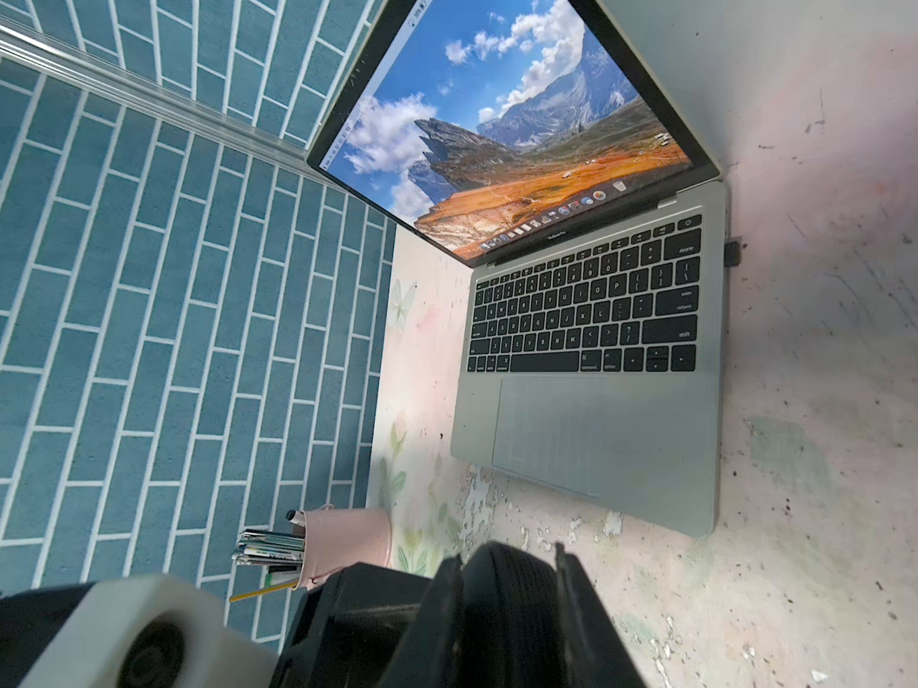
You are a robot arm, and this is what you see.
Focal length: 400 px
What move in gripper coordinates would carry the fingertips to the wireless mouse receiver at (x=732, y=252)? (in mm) right: 146, up: 22, forward: 193
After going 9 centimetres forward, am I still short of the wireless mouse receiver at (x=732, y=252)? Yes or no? yes
